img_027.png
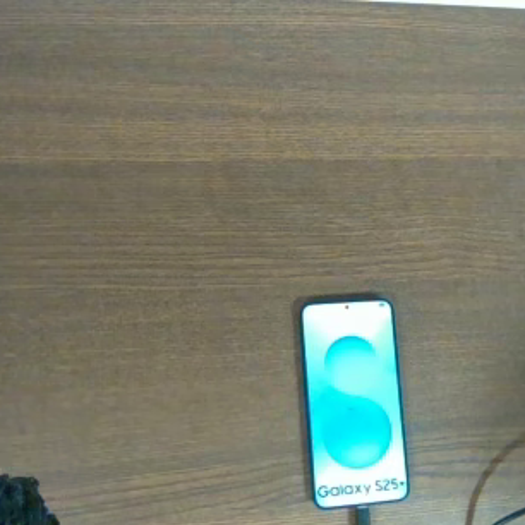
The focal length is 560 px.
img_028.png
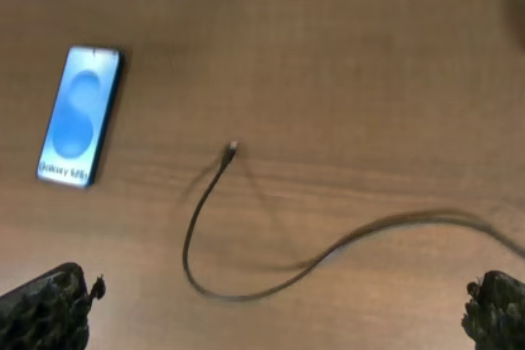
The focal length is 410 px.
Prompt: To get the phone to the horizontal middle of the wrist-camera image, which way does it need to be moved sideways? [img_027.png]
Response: left

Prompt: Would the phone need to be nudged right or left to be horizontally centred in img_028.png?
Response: right

